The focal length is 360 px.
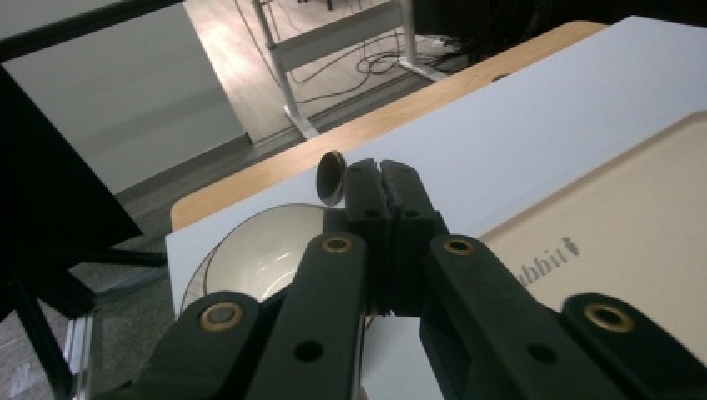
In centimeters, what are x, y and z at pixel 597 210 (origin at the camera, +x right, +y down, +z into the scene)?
(22.4, 1.0, 33.0)

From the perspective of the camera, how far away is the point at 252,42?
318.3 cm

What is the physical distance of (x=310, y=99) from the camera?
210.1 centimetres

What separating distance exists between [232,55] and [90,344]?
2.499 m

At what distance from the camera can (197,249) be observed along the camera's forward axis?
406mm

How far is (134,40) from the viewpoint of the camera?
4.485ft

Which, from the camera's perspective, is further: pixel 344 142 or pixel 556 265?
pixel 344 142

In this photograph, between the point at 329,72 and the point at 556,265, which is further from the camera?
the point at 329,72

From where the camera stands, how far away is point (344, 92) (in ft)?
6.882

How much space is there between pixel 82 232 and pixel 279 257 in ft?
3.805

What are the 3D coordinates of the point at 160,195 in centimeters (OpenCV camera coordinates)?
(-87.9, -2.0, 164.3)

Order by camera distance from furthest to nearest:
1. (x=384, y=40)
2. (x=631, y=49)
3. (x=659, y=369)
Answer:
(x=384, y=40) → (x=631, y=49) → (x=659, y=369)

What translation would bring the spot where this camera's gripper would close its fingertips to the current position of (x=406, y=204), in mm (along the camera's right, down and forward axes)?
(9, 6, -15)

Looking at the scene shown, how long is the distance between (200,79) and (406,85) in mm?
1059

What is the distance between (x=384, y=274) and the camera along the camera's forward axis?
9.2cm

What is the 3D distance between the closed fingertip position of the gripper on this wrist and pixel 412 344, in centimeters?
21.1

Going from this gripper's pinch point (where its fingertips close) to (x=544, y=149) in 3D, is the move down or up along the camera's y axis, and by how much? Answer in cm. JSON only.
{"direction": "up", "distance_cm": 5.4}

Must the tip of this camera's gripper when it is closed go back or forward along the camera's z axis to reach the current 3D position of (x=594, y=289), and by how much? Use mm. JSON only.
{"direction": "forward", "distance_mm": 171}

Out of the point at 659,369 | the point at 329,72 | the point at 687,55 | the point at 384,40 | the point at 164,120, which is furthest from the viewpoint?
the point at 384,40

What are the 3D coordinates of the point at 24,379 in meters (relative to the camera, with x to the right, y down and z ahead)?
(-1.003, 0.545, 1.098)

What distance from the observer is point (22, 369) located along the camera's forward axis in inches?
44.34

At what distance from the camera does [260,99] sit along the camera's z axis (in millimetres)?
2245

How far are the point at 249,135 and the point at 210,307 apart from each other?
73.13 inches

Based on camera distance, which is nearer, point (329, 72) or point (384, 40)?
point (329, 72)

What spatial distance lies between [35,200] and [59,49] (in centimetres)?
59.0

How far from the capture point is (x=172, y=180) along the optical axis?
1.698 meters

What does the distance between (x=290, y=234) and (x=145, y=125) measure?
1.513m
